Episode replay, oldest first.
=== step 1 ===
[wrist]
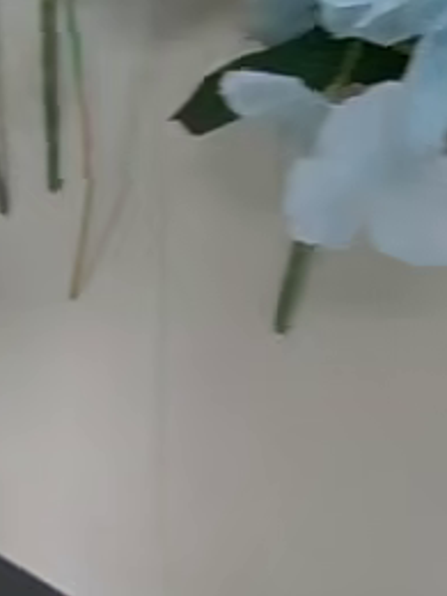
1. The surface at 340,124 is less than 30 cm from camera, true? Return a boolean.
True
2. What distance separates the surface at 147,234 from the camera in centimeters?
The distance from the camera to the surface at 147,234 is 47 cm.
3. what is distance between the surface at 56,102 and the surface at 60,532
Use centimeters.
The actual distance between the surface at 56,102 and the surface at 60,532 is close to 27 cm.
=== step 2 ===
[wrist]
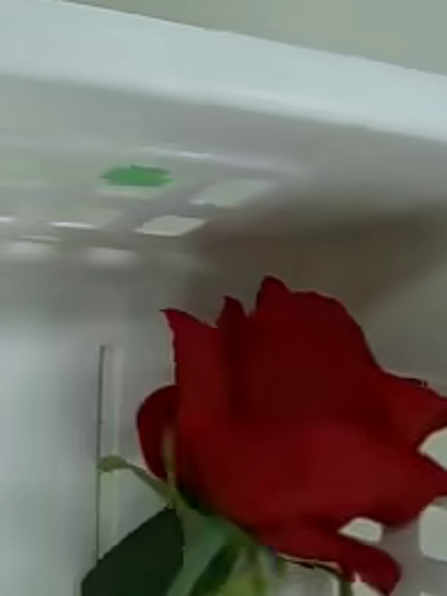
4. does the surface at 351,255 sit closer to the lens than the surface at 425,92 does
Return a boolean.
False
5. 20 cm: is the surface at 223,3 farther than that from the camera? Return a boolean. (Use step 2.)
True
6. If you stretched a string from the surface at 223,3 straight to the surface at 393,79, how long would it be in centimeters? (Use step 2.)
The distance separating the surface at 223,3 and the surface at 393,79 is roughly 13 cm.
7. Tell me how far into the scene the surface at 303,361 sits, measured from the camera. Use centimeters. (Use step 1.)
The camera is separated from the surface at 303,361 by 41 cm.
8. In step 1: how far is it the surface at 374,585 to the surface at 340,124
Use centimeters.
The vector from the surface at 374,585 to the surface at 340,124 has a length of 24 cm.
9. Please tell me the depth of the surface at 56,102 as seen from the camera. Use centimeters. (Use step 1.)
The range from the camera to the surface at 56,102 is 51 cm.
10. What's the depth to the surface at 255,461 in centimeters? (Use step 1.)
Relative to the camera, the surface at 255,461 sits at a depth of 44 cm.
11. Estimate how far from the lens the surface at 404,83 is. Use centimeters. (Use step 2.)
As far as I can tell, the surface at 404,83 is 19 cm from the camera.
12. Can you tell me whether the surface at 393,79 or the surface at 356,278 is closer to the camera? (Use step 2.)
Between the surface at 393,79 and the surface at 356,278, the lens is nearest to the surface at 393,79.
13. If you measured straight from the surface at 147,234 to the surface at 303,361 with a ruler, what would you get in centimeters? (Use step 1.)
Straight-line distance, the surface at 147,234 to the surface at 303,361: 11 cm.
